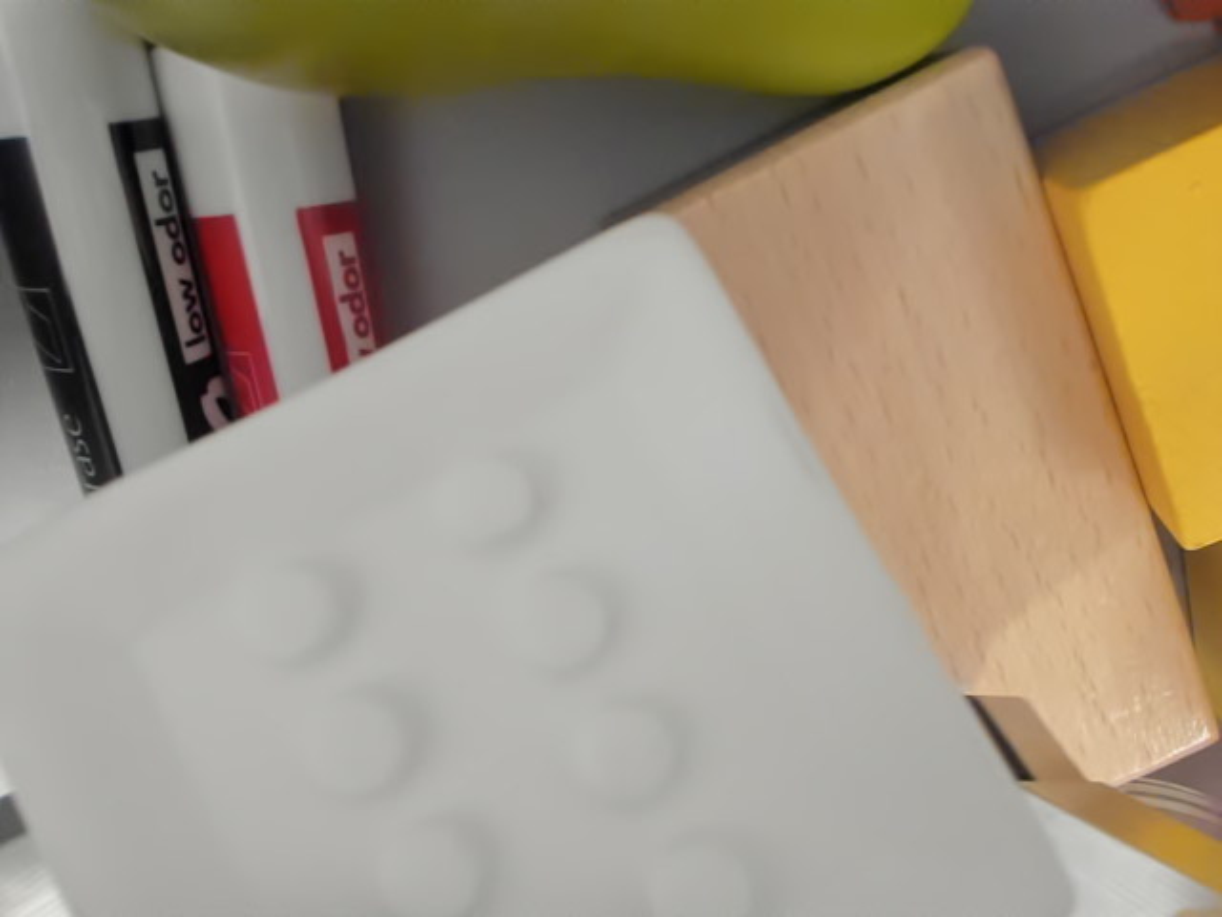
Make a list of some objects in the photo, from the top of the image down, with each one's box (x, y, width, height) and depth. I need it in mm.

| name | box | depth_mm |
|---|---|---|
| red dry erase marker | [155, 50, 223, 363] | 104 |
| wooden block | [666, 52, 550, 731] | 102 |
| yellow block | [1043, 59, 179, 489] | 91 |

